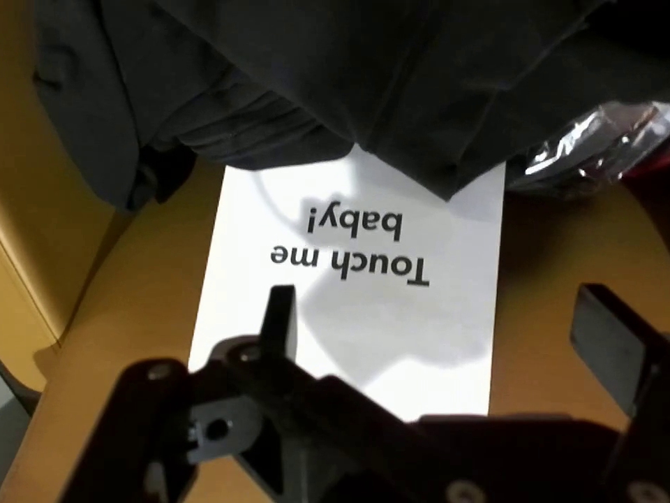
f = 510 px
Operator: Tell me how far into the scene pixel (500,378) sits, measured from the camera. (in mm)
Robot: Roughly 390 mm.
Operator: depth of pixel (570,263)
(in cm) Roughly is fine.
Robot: Roughly 43 cm.
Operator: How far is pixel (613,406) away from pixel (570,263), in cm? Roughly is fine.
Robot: Roughly 12 cm.
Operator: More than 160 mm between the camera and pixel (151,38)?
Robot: Yes.
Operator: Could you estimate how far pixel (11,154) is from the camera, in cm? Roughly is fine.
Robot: Roughly 40 cm.
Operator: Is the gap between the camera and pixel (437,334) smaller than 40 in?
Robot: Yes.
